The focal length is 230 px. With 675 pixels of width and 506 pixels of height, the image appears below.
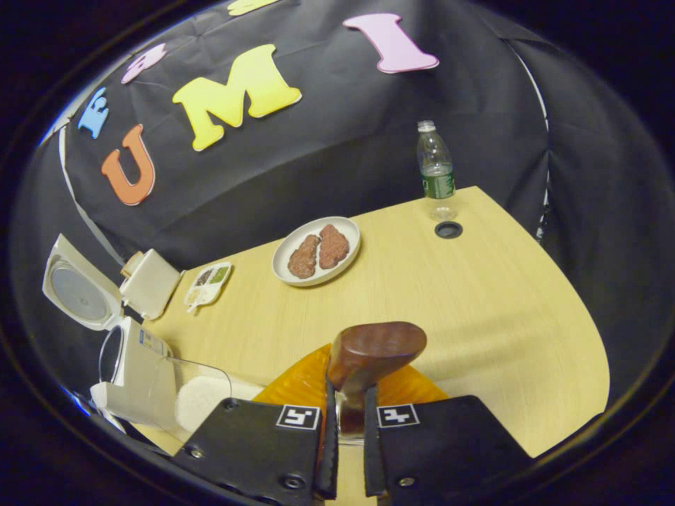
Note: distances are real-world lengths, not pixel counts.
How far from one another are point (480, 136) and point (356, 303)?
2.002 ft

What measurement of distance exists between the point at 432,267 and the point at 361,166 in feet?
1.24

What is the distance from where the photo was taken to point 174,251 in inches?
28.51

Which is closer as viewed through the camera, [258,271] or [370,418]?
[370,418]

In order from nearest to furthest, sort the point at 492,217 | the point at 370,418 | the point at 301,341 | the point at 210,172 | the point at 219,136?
the point at 370,418, the point at 301,341, the point at 492,217, the point at 219,136, the point at 210,172

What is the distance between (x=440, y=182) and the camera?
358 millimetres

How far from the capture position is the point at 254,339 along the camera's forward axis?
359 millimetres

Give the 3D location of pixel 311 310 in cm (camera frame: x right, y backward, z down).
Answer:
(-4.5, -36.9, 11.1)

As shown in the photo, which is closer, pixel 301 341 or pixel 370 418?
pixel 370 418

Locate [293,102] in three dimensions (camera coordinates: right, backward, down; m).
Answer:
(-0.120, -0.455, -0.443)

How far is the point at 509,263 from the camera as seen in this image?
0.915 feet

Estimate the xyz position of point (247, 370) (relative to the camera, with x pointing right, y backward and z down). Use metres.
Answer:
(-0.155, -0.308, 0.220)

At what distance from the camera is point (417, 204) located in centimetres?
49.5

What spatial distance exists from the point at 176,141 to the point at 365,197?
0.64 meters

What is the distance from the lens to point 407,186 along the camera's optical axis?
597 mm

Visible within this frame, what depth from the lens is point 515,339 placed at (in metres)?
0.19

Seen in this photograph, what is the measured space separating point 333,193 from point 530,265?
1.709 feet

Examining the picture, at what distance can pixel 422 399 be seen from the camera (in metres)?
0.08

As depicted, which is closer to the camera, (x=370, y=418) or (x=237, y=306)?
(x=370, y=418)

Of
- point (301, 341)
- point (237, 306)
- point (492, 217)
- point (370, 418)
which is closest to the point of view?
point (370, 418)

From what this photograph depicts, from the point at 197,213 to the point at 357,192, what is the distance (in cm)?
52.7

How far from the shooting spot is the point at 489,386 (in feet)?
0.55

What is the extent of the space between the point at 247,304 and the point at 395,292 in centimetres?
31.1
